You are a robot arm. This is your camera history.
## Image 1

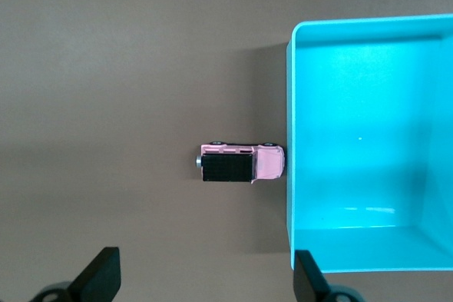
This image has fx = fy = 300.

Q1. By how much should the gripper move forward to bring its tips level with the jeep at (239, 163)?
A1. 25.9 centimetres

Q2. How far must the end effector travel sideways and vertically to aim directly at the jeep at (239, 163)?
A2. 2.7 centimetres to the right, 0.5 centimetres up

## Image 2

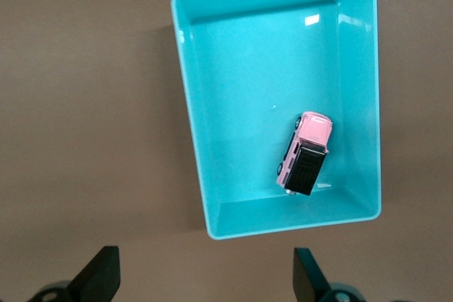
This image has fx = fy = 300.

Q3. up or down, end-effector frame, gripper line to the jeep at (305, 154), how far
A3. 1.7 centimetres up

